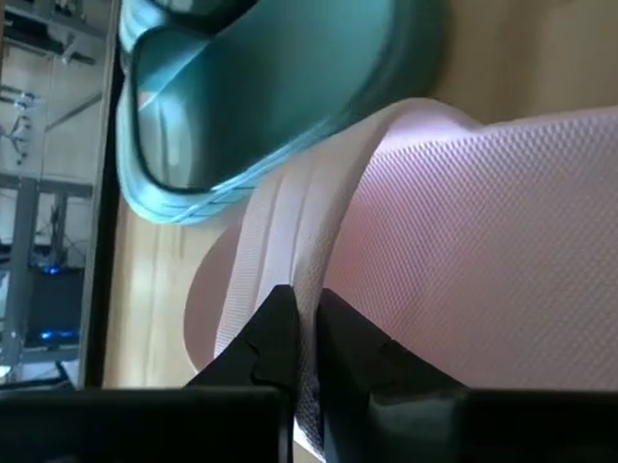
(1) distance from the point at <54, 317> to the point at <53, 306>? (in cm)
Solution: 6.9 cm
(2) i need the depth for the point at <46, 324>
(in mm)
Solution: 2487 mm
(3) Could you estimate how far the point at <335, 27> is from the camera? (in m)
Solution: 0.170 m
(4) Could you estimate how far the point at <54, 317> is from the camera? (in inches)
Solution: 98.9 in
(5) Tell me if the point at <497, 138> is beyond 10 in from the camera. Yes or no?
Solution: No
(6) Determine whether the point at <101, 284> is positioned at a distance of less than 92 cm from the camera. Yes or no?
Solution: Yes
